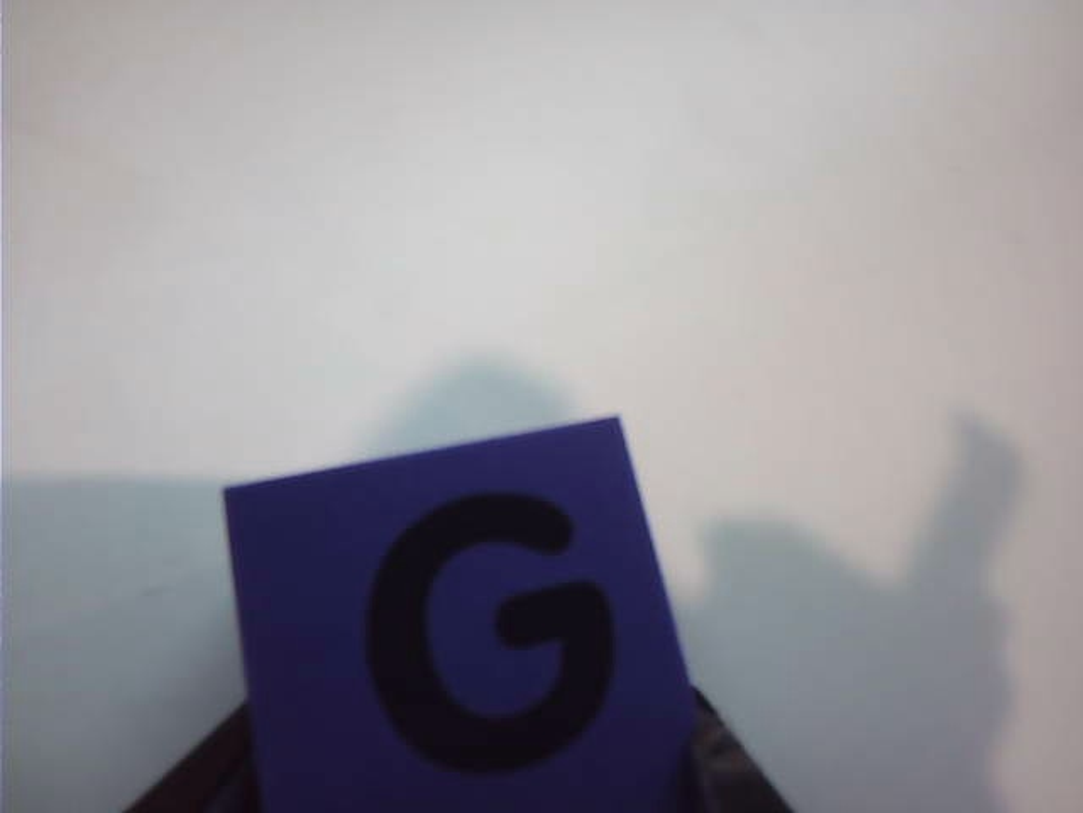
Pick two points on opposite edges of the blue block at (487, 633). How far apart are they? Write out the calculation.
Real size ~ 4.9 cm
Edge pixels: (246, 662), (669, 612)
Size in pixels = sqrt((669 - 246)**2 + (662 - 612)**2) = 426 px
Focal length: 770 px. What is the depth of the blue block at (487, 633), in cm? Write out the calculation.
Depth = focal length * real size / size in pixels = 770 * 4.9 / 426 = 8.9 cm
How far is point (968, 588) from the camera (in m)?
0.167
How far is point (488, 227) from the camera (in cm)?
16.4
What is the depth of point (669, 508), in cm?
15.5
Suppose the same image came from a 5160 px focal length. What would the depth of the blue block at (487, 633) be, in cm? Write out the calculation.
Depth = focal length * real size / size in pixels = 5160 * 4.9 / 426 = 59.4 cm
